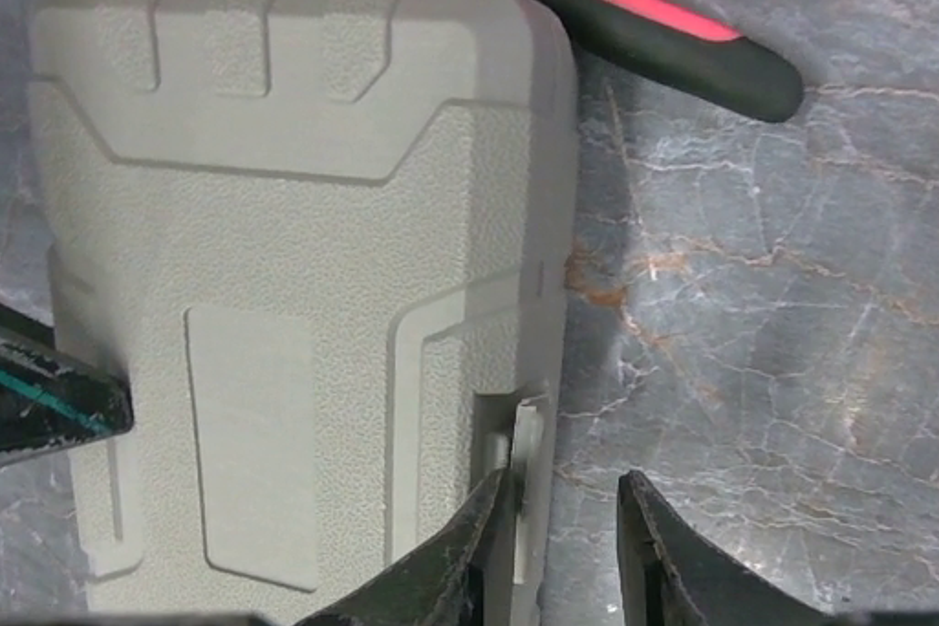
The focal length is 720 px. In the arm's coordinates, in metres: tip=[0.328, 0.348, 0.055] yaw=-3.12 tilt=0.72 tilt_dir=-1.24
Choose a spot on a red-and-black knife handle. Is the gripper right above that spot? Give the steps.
Red-and-black knife handle: at (625, 24)
Where the gripper would land: (606, 436)
Offset right in the image: about 0.007 m
Offset up in the image: about 0.096 m
Image right, in the arm's axes = (cos(yaw), sin(yaw)) = (cos(-3.12), sin(-3.12)) = (-1.000, -0.022)
Image up, in the arm's axes = (-sin(yaw), cos(yaw)) = (0.022, -1.000)
Move = offset right * image right + offset up * image up = 0.007 * (-1.000, -0.022) + 0.096 * (0.022, -1.000) = (-0.005, -0.096) m
New position = tip + move = (0.328, 0.348) + (-0.005, -0.096) = (0.323, 0.252) m
Length of the move = sqrt((-0.005)^2 + (-0.096)^2) = 0.096 m
Lined up (within 0.02 m)? 0.096 >= 0.02, so no
